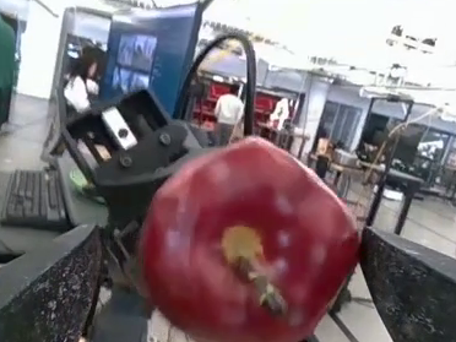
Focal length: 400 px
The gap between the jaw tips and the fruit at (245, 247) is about 0.9 centimetres.
